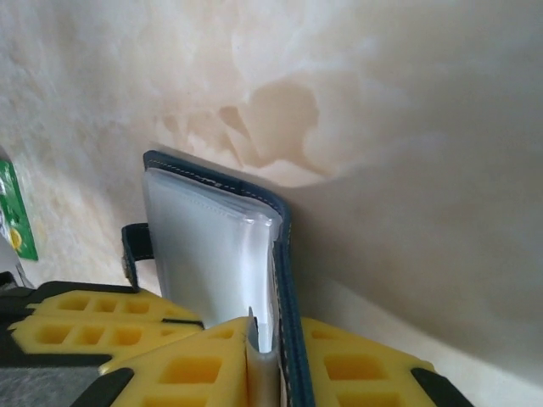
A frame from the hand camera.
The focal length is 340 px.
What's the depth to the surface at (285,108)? 9.8 centimetres
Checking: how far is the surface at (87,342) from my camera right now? 11.7 centimetres
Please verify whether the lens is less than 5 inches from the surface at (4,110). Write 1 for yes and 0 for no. 0
